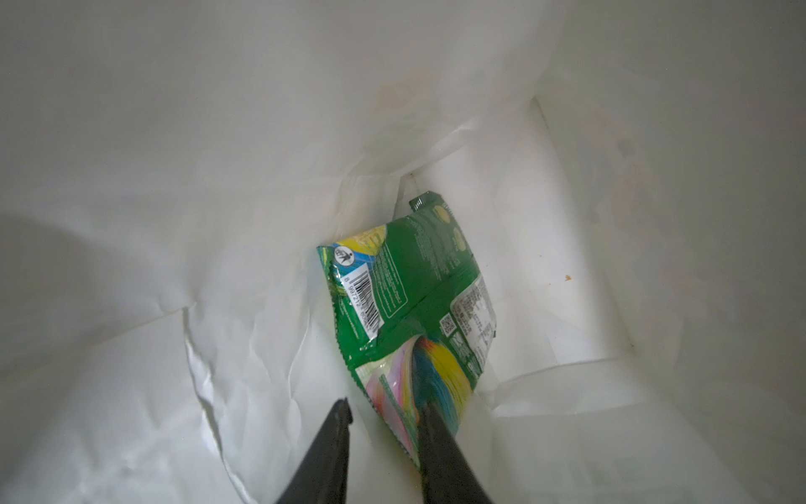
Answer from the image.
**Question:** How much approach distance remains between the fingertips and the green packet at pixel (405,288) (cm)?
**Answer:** 7.3 cm

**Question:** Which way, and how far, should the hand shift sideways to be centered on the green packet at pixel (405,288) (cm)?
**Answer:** right: 0.8 cm

